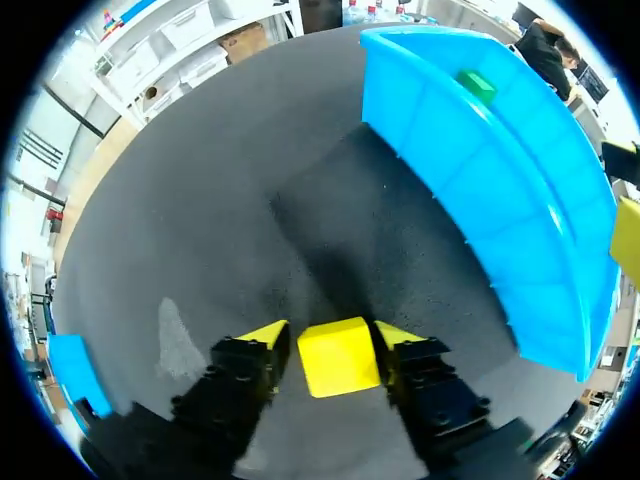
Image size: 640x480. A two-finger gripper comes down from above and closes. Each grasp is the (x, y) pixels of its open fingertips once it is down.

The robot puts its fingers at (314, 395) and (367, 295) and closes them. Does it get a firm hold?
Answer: Yes

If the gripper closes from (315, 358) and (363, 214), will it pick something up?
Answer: No

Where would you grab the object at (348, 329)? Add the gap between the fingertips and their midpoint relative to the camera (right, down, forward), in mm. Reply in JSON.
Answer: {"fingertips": [[290, 357], [387, 337]], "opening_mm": 54, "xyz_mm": [5, 56, 102]}

